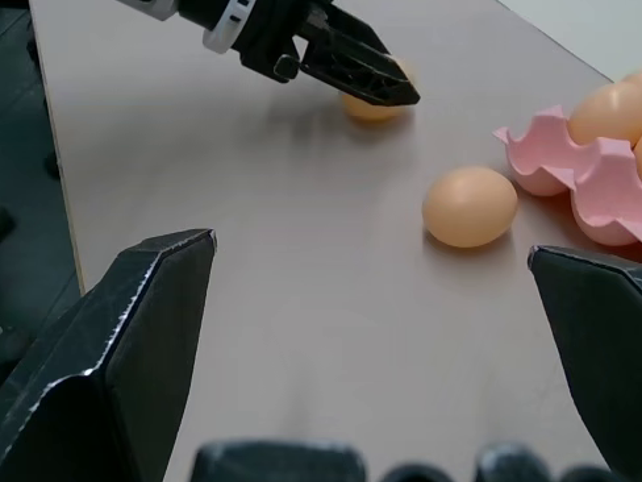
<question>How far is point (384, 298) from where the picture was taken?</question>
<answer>Roughly 24.3 centimeters.</answer>
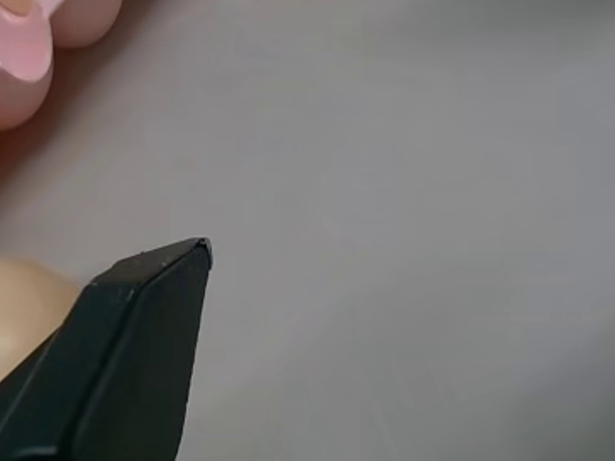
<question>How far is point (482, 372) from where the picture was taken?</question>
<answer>Roughly 13.7 centimeters.</answer>
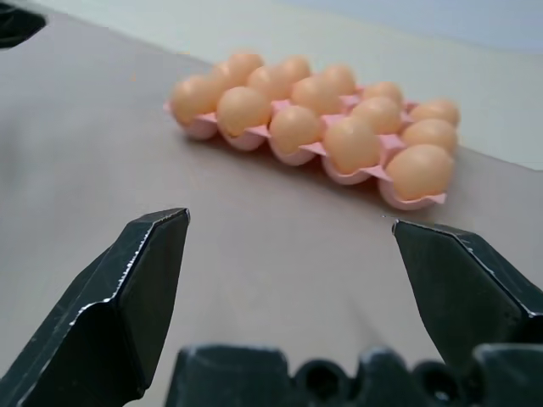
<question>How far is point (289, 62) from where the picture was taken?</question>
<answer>Roughly 34.4 centimeters.</answer>
